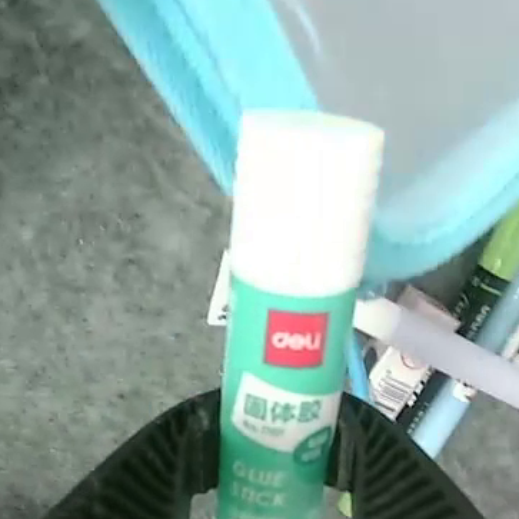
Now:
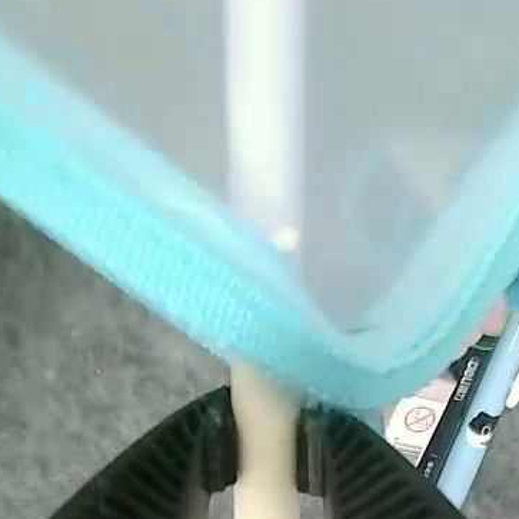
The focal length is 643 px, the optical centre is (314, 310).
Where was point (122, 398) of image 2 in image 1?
[99, 279]
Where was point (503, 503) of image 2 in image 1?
[469, 472]
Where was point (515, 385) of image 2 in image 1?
[510, 342]
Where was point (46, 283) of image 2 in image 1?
[50, 130]
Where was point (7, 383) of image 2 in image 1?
out of view
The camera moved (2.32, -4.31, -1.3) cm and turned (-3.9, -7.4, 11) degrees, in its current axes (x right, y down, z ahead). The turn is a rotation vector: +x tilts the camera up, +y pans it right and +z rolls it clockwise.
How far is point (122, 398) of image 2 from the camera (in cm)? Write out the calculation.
In image 1: (99, 279)
Lens distortion: small
Corrected for the turn = (99, 279) rotated by (3.9, 7.4, -11) degrees = (181, 270)
Disparity in y = 270 − 398 = -128 px
Pixels from centre = 270 − 310 = -40 px
Depth = (focal length × move down − pixels from centre × move ahead) / disparity = (643 × (-4.31) − (-40) × (-1.3)) / (-128) = (-2771.33 − 52) / (-128) = -2823.33 / (-128) = 22.1 cm
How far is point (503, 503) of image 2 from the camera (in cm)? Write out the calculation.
In image 1: (469, 472)
Lens distortion: small
Corrected for the turn = (469, 472) rotated by (3.9, 7.4, -11) degrees = (582, 391)
Disparity in y = 391 − 503 = -112 px
Pixels from centre = 391 − 310 = 81 px
Depth = (focal length × move down − pixels from centre × move ahead) / disparity = (643 × (-4.31) − 81 × (-1.3)) / (-112) = (-2771.33 − (-105.3)) / (-112) = -2666.03 / (-112) = 23.8 cm
